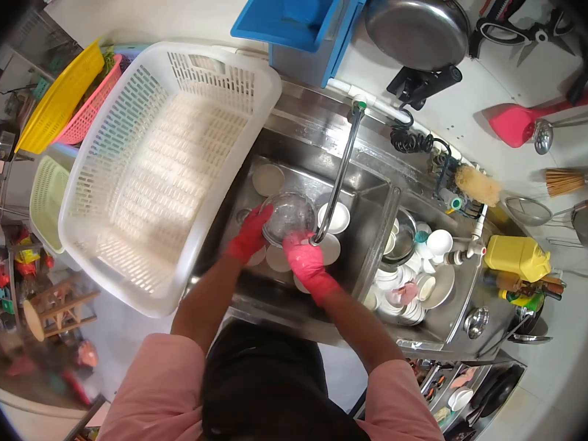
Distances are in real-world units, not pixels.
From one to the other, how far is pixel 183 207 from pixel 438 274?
1016 mm

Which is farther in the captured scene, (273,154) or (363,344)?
(273,154)

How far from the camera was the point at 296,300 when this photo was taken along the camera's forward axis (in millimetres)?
784

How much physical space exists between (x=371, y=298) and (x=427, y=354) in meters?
0.33

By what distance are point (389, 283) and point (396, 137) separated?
581 millimetres

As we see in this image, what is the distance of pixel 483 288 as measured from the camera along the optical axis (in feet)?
2.11

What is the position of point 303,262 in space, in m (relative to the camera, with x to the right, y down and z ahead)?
(0.022, 0.100, 0.537)

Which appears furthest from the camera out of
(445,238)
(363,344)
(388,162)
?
(445,238)

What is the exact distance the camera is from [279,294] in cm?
81.6

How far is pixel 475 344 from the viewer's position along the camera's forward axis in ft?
2.27

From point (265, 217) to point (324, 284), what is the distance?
22.8cm

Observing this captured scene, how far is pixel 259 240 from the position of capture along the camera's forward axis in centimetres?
56.6

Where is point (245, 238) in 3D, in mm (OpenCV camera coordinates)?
(-117, 44, 543)

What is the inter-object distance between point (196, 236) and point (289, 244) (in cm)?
25.3

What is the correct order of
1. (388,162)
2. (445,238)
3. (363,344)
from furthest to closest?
(445,238)
(388,162)
(363,344)

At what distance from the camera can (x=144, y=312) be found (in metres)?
0.33

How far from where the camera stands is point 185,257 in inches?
14.05

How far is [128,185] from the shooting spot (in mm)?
513

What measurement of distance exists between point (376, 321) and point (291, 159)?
0.64 m

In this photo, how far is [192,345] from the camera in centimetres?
27.9

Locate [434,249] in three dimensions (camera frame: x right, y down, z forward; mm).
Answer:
(555, 111, 761)

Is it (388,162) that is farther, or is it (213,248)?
(213,248)
